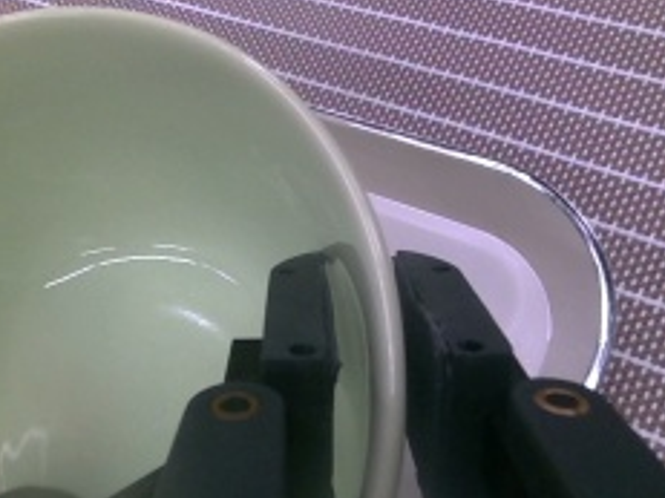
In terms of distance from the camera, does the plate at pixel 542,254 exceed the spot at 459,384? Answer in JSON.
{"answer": true}
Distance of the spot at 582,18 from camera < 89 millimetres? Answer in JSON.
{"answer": false}
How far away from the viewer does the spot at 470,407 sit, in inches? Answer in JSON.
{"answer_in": 2.9}
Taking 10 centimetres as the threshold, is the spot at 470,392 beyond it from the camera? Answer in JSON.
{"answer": false}
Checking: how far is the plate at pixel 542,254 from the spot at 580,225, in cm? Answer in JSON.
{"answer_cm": 1.2}
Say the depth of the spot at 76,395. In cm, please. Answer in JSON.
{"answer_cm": 13.9}
